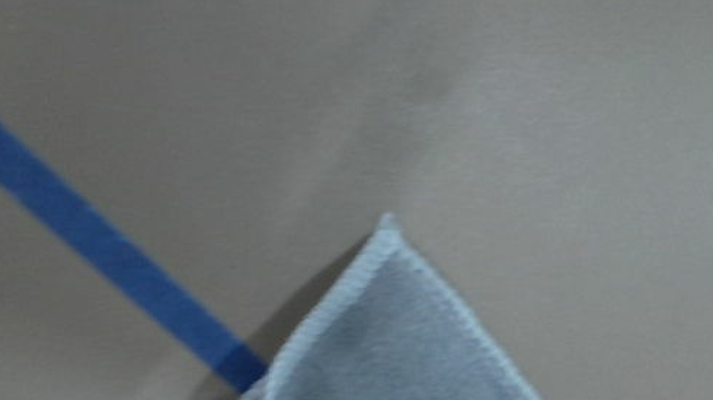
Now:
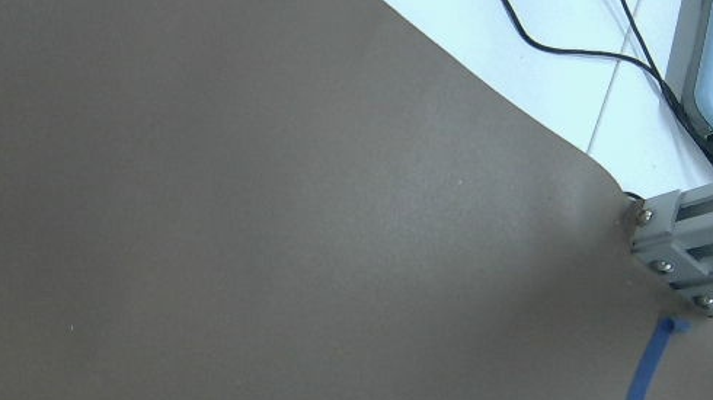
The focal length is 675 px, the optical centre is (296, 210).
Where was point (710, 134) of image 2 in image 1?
out of view
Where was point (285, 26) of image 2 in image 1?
out of view
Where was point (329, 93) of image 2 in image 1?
out of view
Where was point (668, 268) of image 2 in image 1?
out of view
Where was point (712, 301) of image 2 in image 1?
out of view
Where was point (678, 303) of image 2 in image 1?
out of view
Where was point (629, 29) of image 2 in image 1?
out of view
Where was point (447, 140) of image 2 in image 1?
out of view
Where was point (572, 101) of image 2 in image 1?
out of view
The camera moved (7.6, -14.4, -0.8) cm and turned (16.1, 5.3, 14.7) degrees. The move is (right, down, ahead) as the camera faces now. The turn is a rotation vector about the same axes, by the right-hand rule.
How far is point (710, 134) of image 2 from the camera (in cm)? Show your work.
Match in image 1: out of view, so can't triangulate
Depth by eye ~ 54.1 cm
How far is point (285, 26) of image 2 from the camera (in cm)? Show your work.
Match in image 1: out of view, so can't triangulate
Depth by eye ~ 29.9 cm
